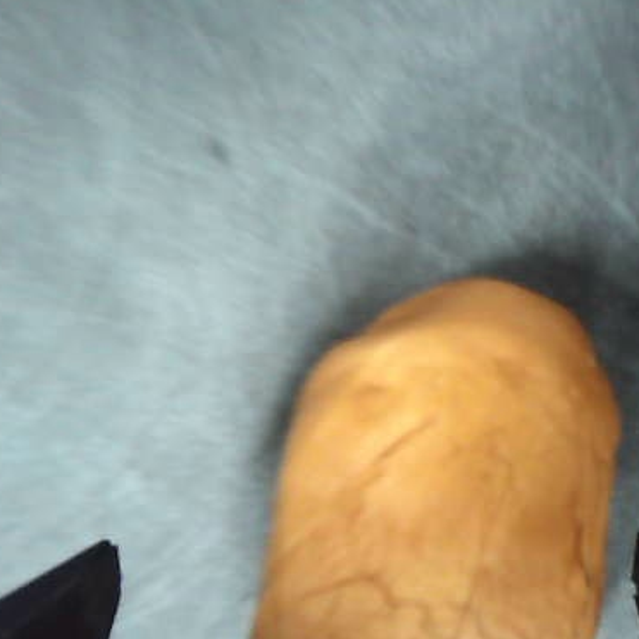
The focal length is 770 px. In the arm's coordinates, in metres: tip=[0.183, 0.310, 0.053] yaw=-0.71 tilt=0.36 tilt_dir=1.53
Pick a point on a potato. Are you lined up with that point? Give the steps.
Potato: pixel (438, 545)
Where the gripper would land: (380, 564)
Offset right in the picture ≈ 0.011 m
Offset up in the picture ≈ 0.010 m
Picture right, in the arm's axes = (cos(yaw), sin(yaw)) = (cos(-0.71), sin(-0.71)) = (0.758, -0.652)
Picture up, in the arm's axes = (-sin(yaw), cos(yaw)) = (0.652, 0.758)
Move = offset right * picture right + offset up * picture up = 0.011 * (0.758, -0.652) + 0.010 * (0.652, 0.758) = (0.015, 0.000) m
Goal = tip + move = (0.183, 0.310) + (0.015, 0.000) = (0.198, 0.310) m
Distance to move = sqrt(0.015^2 + 0.000^2) = 0.015 m
Lined up (within 0.02 m)? 0.015 < 0.02, so yes
